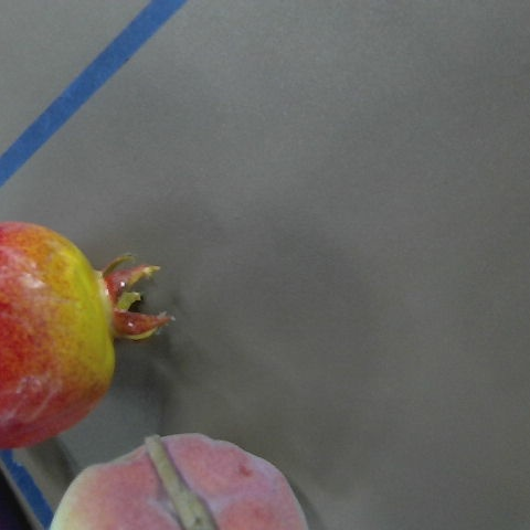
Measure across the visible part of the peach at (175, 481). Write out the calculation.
Real size ≈ 6.9 cm
Edge pixels: (73, 481), (287, 481)
Size in the image = 287 − 73 = 214 px
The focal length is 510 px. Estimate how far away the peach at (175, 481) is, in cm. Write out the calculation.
Depth = focal length × real size / size in the image = 510 × 6.9 / 214 = 16.4 cm
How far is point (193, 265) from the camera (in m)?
0.195
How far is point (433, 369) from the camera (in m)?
0.172
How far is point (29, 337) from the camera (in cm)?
14.5
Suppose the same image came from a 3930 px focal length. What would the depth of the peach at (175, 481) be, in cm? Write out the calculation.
Depth = focal length × real size / size in the image = 3930 × 6.9 / 214 = 126.7 cm
